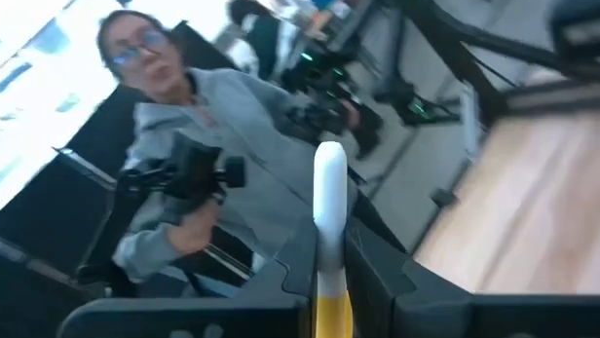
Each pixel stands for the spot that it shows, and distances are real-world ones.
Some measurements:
The point at (282, 195) lies at a distance from the point at (477, 165) of about 40.2 cm.
The distance between the camera and the yellow-and-white marker at (327, 239) comes out to 9.0 cm.
The point at (310, 275) appears at a camera distance of 6.6 cm.
From the viewpoint of this photo, the point at (37, 114) is 252.4 cm away.
The point at (1, 49) and the yellow-and-white marker at (327, 239) are 352.9 cm apart.
